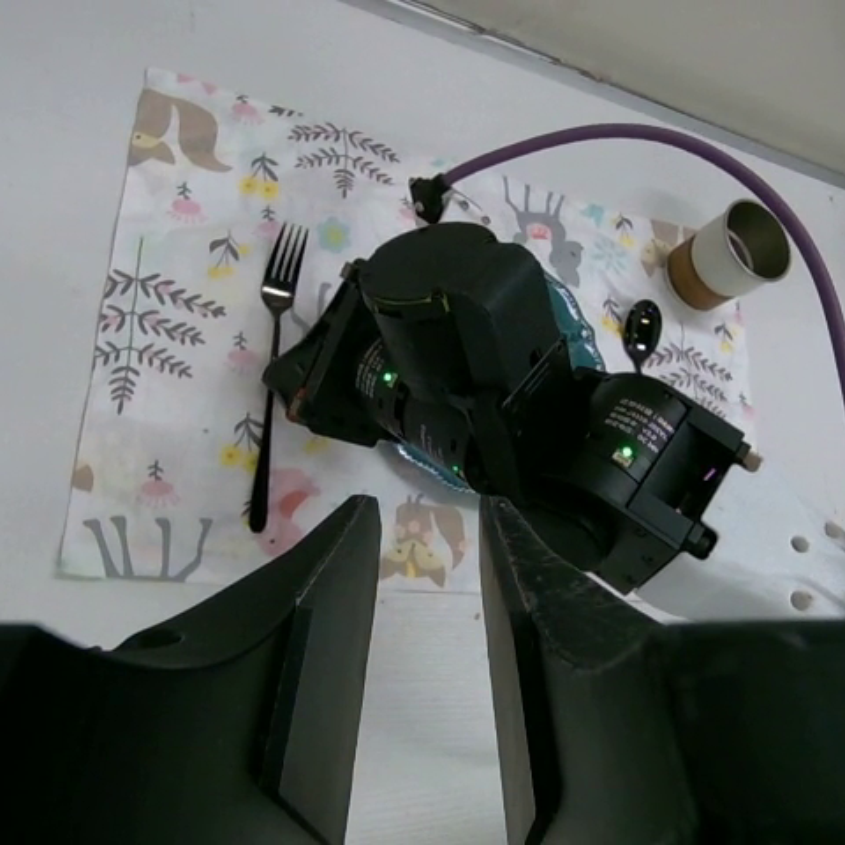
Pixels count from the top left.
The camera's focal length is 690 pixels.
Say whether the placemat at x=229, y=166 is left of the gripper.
Yes.

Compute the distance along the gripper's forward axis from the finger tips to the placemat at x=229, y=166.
Close to 371 mm.

